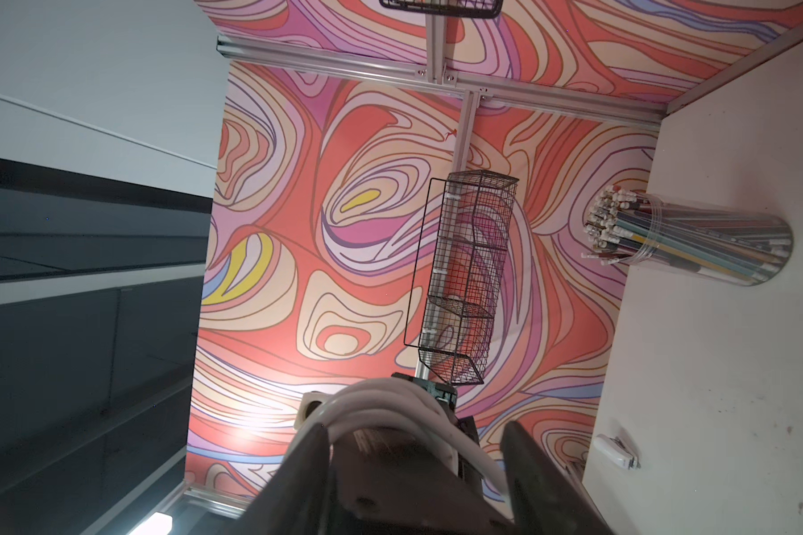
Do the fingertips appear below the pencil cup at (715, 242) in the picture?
Yes.

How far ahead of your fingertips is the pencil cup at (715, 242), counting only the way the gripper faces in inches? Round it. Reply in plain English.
Looking down the gripper's axis, the fingertips are behind the pencil cup by 10 inches.

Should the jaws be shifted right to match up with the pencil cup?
Yes.

